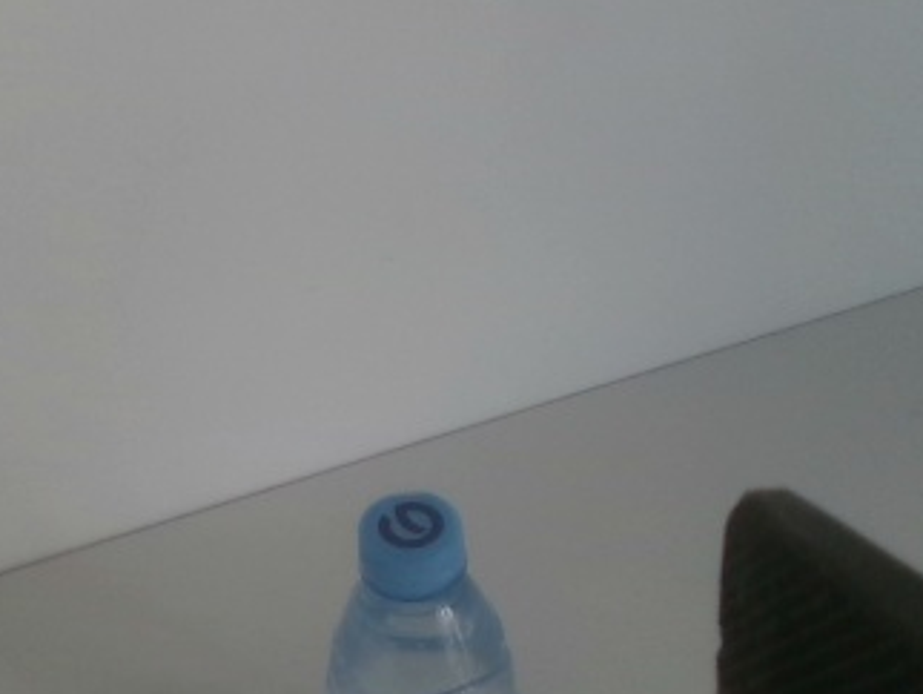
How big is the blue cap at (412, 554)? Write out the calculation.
True span ≈ 3.0 cm
Edge pixels: (412, 494), (412, 597)
Span in the image = 597 − 494 = 103 px
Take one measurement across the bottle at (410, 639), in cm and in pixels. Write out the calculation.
True span ≈ 5.5 cm
Edge pixels: (336, 639), (503, 639)
Span in the image = 503 − 336 = 167 px
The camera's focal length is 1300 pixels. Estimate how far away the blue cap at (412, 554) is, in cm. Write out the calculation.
Distance = focal length × true span ÷ span in the image = 1300 × 3.0 ÷ 103 = 37.9 cm
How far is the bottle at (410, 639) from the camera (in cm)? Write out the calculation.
Distance = focal length × true span ÷ span in the image = 1300 × 5.5 ÷ 167 = 42.8 cm
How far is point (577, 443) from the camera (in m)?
0.651
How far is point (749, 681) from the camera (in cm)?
11.4
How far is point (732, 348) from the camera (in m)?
0.704
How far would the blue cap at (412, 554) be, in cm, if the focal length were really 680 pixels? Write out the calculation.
Distance = focal length × true span ÷ span in the image = 680 × 3.0 ÷ 103 = 19.8 cm
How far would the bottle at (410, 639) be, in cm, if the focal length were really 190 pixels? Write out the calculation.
Distance = focal length × true span ÷ span in the image = 190 × 5.5 ÷ 167 = 6.3 cm
